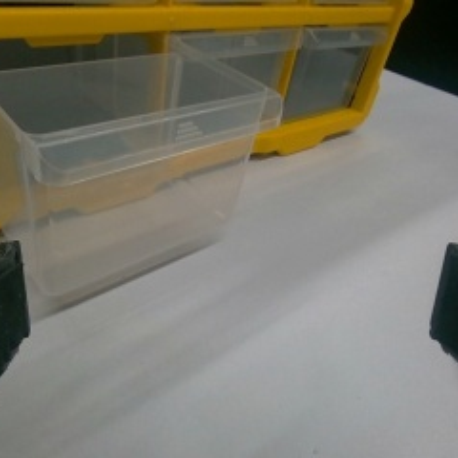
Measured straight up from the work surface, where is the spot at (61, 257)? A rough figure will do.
4 centimetres
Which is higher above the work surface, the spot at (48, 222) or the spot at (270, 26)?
The spot at (270, 26)
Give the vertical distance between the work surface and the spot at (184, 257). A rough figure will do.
0 centimetres
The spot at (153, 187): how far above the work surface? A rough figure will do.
6 centimetres
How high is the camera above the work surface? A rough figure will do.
17 centimetres
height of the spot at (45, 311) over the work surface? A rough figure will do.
0 centimetres
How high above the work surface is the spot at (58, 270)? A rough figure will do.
3 centimetres
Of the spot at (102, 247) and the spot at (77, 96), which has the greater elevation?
The spot at (77, 96)
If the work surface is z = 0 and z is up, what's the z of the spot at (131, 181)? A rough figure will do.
7 centimetres
